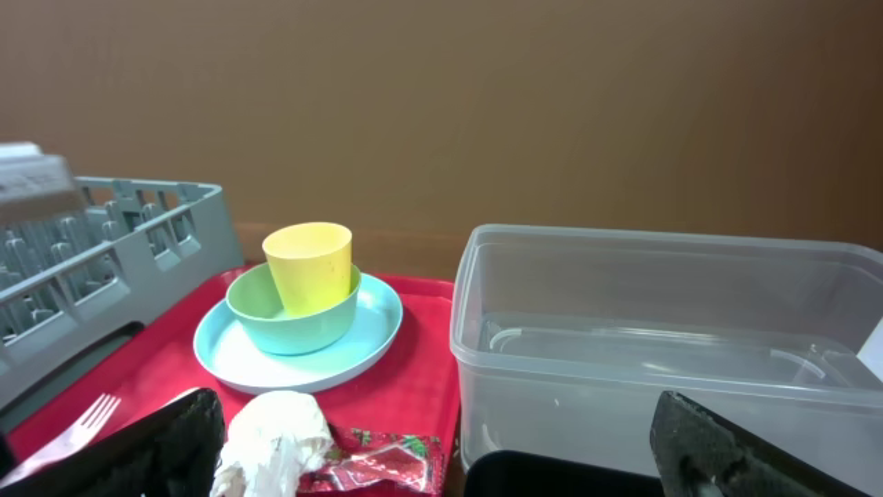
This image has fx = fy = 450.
> How big is the sideways gap from the hand to the pale green bowl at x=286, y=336, and which way?
Estimate: 0.124 m to the left.
> Work out how far left or right the cup at x=308, y=249 is from the claw.
That's 0.115 m to the left.
> By how much, and which way, is the white plastic fork off to the side of the gripper?
0.251 m to the left, approximately.
> Forward distance along the gripper's pointing direction, fingertips to the pale green bowl?
0.227 m.
